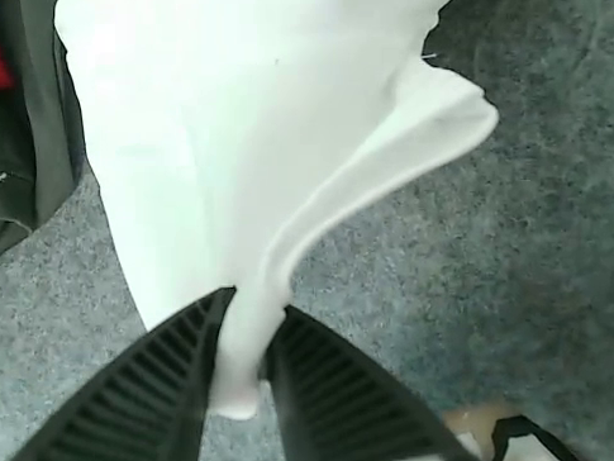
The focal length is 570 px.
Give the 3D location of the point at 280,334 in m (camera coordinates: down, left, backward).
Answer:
(0.022, 0.006, -0.121)

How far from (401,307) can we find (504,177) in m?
0.06

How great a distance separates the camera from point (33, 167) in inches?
8.31

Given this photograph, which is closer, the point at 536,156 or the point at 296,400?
the point at 296,400

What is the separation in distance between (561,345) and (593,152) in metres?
0.07

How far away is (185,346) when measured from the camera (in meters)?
0.11

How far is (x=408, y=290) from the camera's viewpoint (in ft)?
0.75

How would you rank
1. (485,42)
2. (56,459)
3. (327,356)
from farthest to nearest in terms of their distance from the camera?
(485,42)
(327,356)
(56,459)

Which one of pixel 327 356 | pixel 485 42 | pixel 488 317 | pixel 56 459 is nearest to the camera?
pixel 56 459

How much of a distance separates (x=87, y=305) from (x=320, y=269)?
0.10m

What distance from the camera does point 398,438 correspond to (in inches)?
3.52

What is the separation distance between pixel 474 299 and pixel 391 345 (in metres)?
0.04

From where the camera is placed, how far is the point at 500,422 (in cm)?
23.9

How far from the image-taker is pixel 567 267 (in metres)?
0.22

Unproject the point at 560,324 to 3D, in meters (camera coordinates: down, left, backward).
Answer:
(0.036, -0.097, -0.227)

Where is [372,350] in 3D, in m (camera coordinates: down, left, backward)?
(0.048, -0.026, -0.232)

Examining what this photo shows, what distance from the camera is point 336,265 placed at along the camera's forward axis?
22.6cm

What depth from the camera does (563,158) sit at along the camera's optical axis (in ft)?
0.70

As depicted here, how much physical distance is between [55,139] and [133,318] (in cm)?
7.9

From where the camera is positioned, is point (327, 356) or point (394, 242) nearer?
point (327, 356)

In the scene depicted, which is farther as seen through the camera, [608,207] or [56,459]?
[608,207]

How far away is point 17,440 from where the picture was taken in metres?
0.25

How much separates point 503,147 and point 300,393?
0.478 feet
